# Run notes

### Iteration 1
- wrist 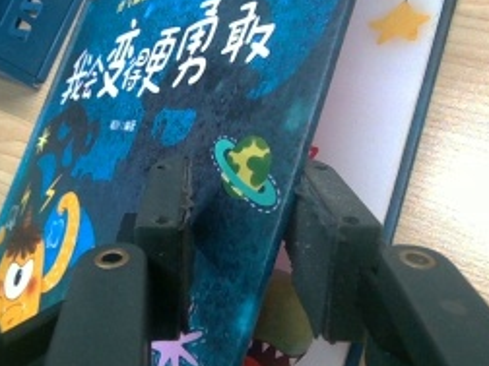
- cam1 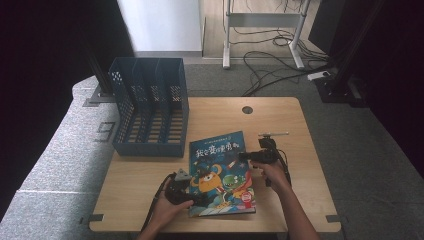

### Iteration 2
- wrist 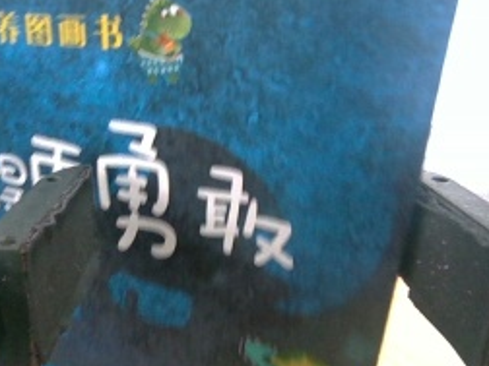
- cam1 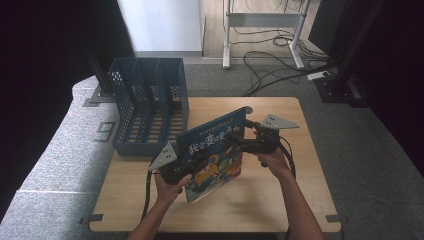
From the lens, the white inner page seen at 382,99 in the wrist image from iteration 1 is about 15.8 cm away.
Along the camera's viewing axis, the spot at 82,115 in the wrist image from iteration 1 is 21.4 cm out.
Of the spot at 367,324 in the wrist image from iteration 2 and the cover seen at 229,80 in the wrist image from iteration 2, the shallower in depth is the cover seen at 229,80 in the wrist image from iteration 2.
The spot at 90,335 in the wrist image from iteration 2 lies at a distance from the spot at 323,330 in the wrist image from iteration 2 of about 7.9 cm.
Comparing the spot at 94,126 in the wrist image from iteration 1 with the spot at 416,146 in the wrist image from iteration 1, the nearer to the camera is the spot at 416,146 in the wrist image from iteration 1.
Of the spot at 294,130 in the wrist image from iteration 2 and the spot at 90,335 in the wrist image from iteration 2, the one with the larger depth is the spot at 90,335 in the wrist image from iteration 2.
